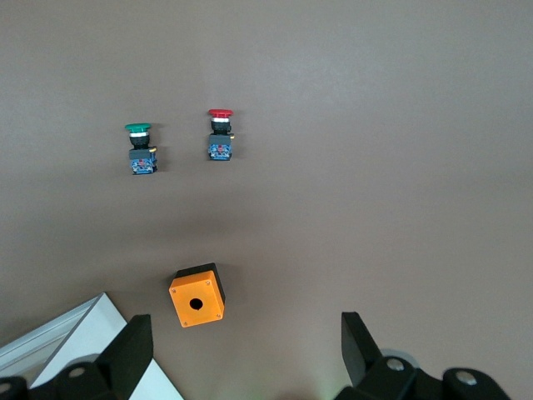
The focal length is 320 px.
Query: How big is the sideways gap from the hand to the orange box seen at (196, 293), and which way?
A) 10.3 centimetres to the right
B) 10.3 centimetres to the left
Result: B) 10.3 centimetres to the left
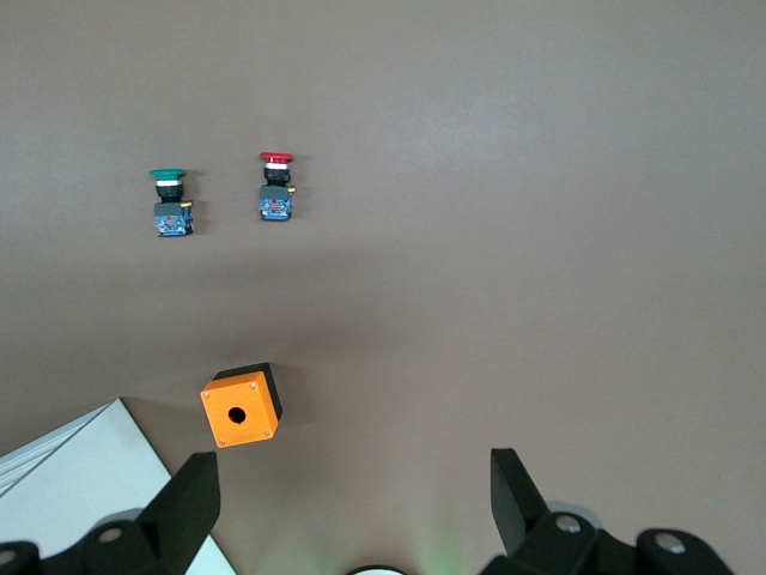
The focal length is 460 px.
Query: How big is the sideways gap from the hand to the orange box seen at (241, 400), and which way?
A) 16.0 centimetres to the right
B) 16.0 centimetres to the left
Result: B) 16.0 centimetres to the left
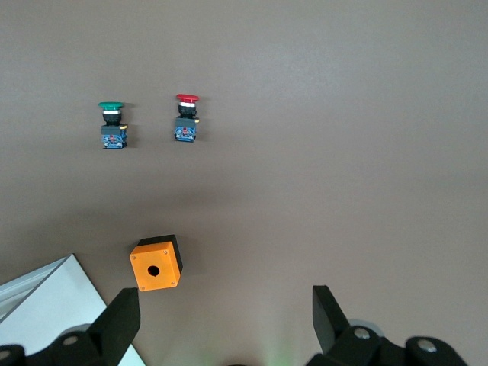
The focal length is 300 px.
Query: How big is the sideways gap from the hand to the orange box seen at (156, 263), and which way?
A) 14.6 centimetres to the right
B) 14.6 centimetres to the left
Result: B) 14.6 centimetres to the left
